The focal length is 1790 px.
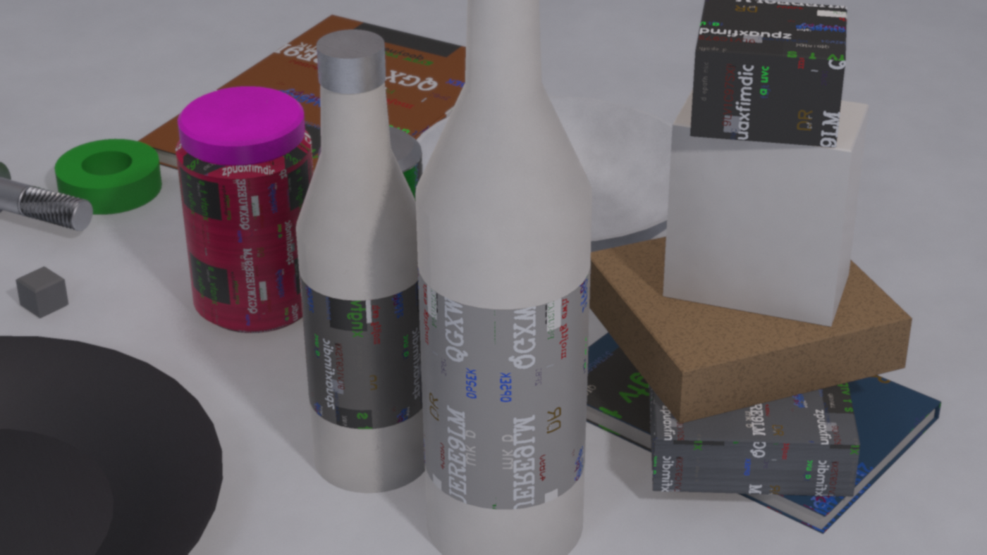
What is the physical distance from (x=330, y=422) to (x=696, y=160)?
0.715ft

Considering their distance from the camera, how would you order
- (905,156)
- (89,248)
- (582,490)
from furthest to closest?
(905,156) > (89,248) > (582,490)

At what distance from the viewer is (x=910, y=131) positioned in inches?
47.50

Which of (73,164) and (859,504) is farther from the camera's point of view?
(73,164)

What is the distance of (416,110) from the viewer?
3.972 feet

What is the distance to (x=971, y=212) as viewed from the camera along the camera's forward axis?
1116mm

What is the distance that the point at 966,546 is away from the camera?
2.801ft

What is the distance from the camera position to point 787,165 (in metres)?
0.835

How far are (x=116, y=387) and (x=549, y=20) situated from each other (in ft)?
1.799

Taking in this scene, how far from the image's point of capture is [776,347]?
2.822 feet

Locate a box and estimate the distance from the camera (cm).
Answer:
(763, 220), 85.5 cm

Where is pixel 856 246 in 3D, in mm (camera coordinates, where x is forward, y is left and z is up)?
(1083, -219, 19)

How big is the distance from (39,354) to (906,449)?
45.8 centimetres

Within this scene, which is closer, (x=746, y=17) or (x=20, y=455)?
(x=746, y=17)

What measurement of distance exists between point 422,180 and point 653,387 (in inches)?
7.41

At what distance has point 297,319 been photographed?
1.009 metres

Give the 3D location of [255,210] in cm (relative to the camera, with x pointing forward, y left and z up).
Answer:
(95.9, 12.8, 3.6)

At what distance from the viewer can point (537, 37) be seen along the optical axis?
2.377 ft
